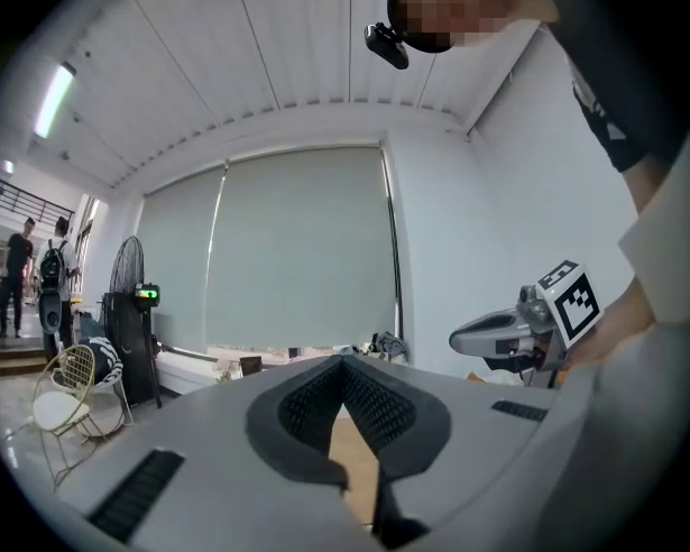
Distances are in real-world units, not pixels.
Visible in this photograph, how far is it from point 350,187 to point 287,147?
81.1 centimetres

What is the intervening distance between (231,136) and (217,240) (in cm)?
113.0

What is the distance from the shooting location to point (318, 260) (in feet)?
4.450

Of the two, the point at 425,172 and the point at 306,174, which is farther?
the point at 306,174

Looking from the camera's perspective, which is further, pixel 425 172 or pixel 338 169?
pixel 338 169

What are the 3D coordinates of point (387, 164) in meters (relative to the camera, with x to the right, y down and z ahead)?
(0.402, -1.042, 1.396)

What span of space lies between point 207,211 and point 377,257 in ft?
5.841

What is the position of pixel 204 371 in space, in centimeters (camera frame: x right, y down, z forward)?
(-133.4, 92.2, 120.7)

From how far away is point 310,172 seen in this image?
4.778 ft

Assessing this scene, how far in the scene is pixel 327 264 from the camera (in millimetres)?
1354

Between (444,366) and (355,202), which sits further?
(355,202)

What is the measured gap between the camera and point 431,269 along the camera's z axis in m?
1.144

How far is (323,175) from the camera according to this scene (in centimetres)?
145.2

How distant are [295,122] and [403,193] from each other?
1.228 metres

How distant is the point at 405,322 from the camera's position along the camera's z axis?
123.4cm

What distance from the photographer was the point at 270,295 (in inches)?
51.89

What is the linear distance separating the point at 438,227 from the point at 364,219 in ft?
1.974

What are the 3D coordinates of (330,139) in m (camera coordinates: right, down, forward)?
(-0.136, -1.338, 1.396)

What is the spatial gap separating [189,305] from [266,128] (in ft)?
6.262

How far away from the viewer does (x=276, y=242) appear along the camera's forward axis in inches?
53.99

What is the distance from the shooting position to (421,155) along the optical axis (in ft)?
4.192
